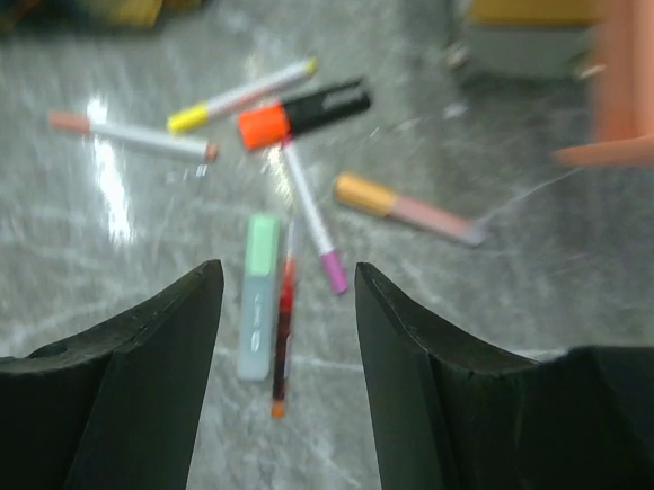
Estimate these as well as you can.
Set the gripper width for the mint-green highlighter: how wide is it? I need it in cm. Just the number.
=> 2.3
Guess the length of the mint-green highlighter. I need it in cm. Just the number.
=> 11.8
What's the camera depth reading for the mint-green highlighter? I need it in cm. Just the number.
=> 32.1
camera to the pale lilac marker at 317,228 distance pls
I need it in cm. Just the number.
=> 33.2
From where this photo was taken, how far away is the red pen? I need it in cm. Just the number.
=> 33.0
